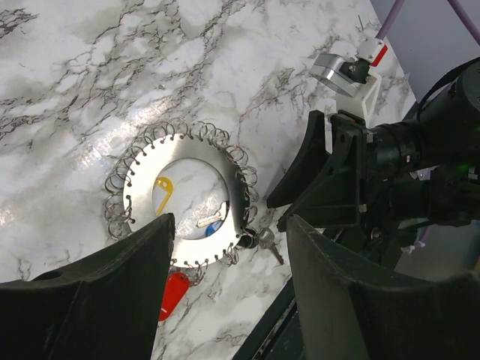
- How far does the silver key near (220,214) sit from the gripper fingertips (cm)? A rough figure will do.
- about 18 cm
